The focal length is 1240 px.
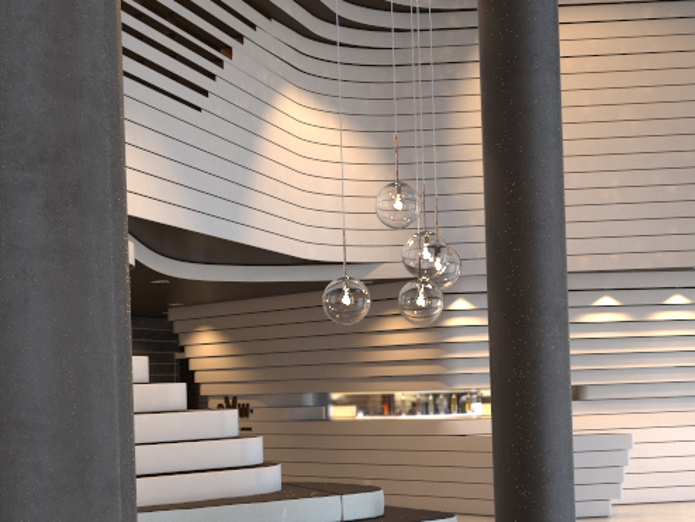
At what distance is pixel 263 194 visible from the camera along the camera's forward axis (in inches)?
474

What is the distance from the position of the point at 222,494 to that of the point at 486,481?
276 inches

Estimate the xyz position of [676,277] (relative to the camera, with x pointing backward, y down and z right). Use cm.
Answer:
(-1408, 20, 373)

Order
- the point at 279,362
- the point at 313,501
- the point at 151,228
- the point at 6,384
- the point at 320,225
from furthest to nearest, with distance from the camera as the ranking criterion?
the point at 279,362 > the point at 320,225 > the point at 151,228 > the point at 313,501 > the point at 6,384

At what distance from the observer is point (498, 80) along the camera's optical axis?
5764 millimetres

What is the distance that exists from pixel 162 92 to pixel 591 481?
648cm

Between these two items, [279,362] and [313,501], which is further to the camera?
[279,362]

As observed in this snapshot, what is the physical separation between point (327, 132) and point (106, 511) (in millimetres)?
12174

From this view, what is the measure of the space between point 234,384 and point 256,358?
2.14 feet

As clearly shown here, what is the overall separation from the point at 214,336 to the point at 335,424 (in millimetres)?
2449

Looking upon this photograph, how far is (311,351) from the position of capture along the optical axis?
1572cm

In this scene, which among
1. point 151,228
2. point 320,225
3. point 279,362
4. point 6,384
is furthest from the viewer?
point 279,362

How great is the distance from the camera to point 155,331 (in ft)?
59.0

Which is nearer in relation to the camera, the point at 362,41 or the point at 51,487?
the point at 51,487

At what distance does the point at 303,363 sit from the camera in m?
15.8

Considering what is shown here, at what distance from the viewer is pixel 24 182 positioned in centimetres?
145

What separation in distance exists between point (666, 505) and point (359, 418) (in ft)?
13.0

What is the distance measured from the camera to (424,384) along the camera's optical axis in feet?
47.5

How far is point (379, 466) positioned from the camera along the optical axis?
15.1m

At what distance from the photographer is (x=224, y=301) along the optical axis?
54.9ft

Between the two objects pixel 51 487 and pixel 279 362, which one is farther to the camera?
pixel 279 362

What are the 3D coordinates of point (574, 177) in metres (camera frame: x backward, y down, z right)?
(-13.63, -0.89, 2.48)

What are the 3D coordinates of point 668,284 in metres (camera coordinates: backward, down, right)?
(-14.06, 0.28, 3.65)
